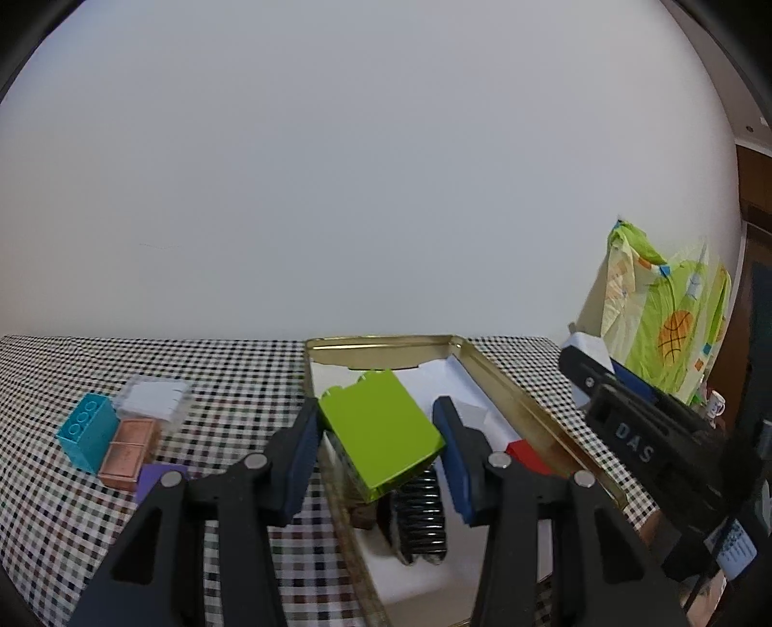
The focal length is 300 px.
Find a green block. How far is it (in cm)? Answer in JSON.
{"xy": [380, 436], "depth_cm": 9.7}
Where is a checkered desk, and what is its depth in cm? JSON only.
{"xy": [232, 366], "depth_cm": 32.8}
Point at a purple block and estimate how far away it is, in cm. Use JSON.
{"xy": [148, 477], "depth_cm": 14.9}
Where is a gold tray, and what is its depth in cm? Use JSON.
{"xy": [530, 410], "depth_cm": 25.7}
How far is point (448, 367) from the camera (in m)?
0.371
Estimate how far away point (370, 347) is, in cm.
34.5
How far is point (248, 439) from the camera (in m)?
0.233
